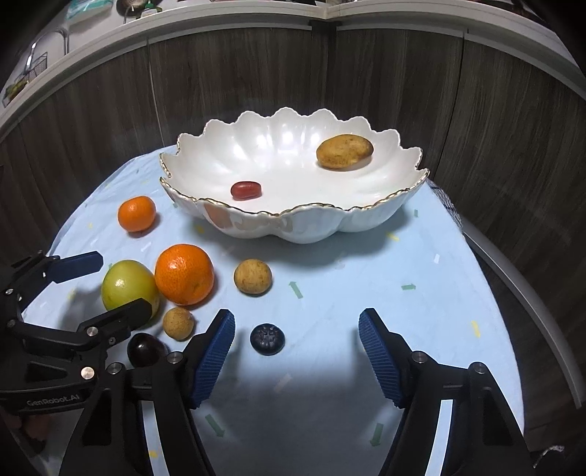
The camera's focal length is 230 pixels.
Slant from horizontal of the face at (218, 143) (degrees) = 61
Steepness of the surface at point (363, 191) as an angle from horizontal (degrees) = 16
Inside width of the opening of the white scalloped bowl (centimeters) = 27.5
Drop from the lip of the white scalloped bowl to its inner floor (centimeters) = 6.3
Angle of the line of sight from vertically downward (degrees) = 47
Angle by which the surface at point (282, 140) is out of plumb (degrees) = 45
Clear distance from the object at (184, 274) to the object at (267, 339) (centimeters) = 4.2
